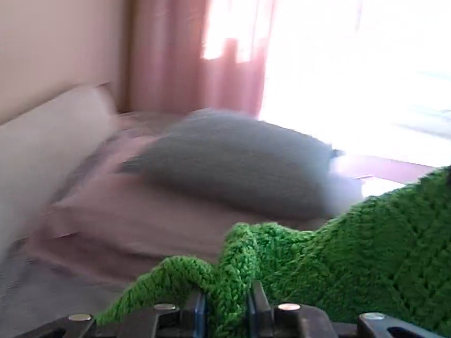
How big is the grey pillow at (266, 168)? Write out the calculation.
True size ≈ 32.7 cm
Edges: (159, 138), (329, 186)
Apparent size = √((329 - 159)² + (186 - 138)²) = 177 px
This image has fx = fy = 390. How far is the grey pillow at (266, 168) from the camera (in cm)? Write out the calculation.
Depth = focal length × true size / apparent size = 390 × 32.7 / 177 = 72.1 cm
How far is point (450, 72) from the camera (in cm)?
237.5
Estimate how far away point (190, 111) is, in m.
1.809
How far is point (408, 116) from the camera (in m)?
2.558
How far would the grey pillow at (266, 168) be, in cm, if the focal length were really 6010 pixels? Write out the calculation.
Depth = focal length × true size / apparent size = 6010 × 32.7 / 177 = 1110.3 cm
